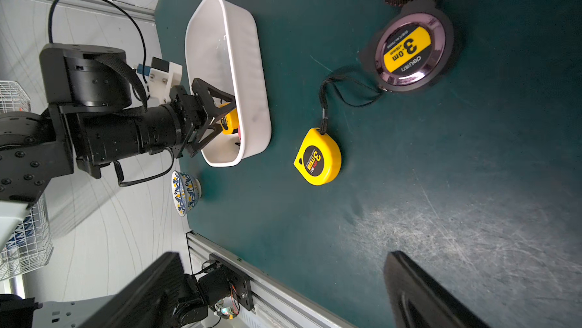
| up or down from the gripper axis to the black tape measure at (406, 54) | up |
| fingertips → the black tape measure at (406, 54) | 16.9 centimeters |
